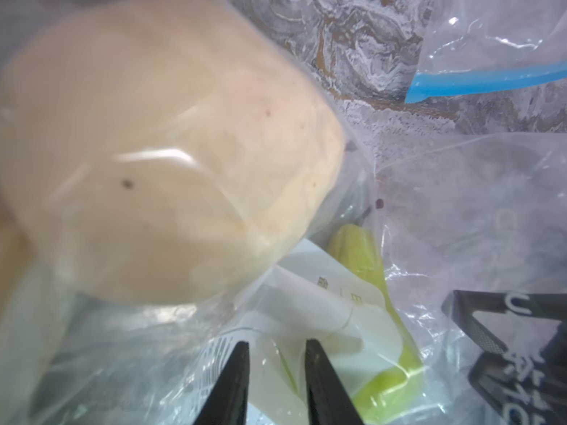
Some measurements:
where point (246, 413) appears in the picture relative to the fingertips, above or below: below
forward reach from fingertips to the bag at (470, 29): 0.129 m
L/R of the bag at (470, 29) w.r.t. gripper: right
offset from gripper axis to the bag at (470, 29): 0.124 m right, then 0.116 m up
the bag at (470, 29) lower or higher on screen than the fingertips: higher
